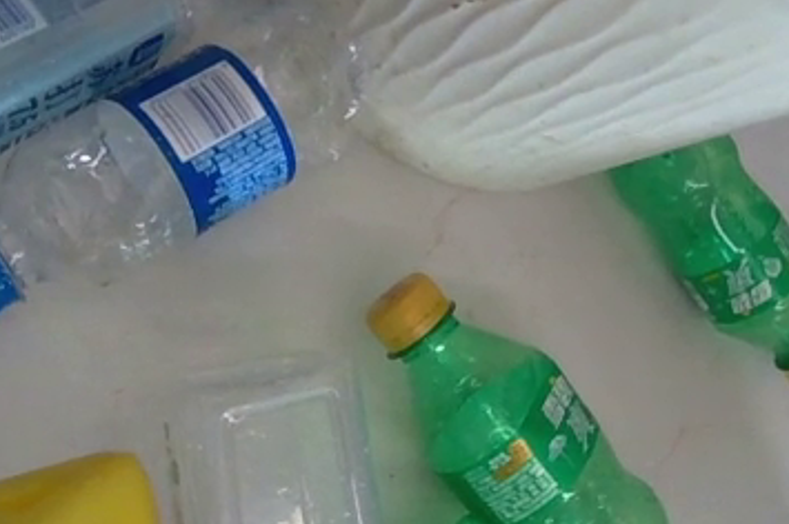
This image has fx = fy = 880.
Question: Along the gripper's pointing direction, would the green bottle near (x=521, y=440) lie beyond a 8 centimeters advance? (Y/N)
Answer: Y

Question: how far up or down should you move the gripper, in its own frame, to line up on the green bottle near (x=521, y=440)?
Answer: 15.3 centimeters down

